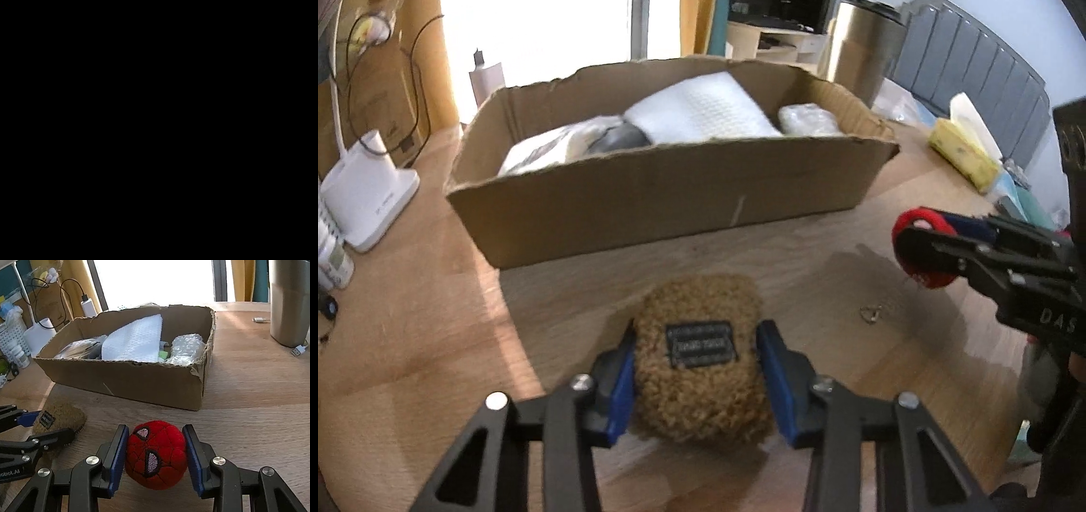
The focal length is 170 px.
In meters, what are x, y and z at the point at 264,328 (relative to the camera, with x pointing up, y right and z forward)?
(0.111, 0.212, 0.262)

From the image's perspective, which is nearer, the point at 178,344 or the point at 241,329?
the point at 178,344

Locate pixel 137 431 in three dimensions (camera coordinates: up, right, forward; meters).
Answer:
(-0.031, -0.012, 0.112)

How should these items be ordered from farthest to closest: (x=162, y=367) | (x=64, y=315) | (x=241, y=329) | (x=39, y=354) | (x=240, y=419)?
1. (x=64, y=315)
2. (x=241, y=329)
3. (x=39, y=354)
4. (x=240, y=419)
5. (x=162, y=367)

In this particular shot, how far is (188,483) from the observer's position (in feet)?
0.403

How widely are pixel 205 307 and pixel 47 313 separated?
47.2cm

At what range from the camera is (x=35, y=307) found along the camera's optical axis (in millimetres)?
349

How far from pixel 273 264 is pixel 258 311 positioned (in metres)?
0.190

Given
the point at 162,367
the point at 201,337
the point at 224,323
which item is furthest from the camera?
the point at 224,323

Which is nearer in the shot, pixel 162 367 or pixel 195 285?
pixel 162 367

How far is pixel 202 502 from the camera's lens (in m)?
0.108

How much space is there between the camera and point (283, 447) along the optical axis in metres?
0.118

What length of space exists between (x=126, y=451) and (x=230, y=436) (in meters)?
0.099

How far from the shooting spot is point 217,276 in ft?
3.066

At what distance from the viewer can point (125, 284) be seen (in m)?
1.067

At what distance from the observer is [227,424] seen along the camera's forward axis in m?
0.154

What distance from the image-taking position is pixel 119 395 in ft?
0.672

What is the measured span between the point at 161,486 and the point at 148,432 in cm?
3.6

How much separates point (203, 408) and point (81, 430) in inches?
5.66

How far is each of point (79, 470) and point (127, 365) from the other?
0.096m

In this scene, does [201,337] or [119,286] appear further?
[119,286]

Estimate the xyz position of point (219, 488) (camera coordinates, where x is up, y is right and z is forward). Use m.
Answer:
(-0.046, 0.029, 0.061)

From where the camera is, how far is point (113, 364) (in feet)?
0.485
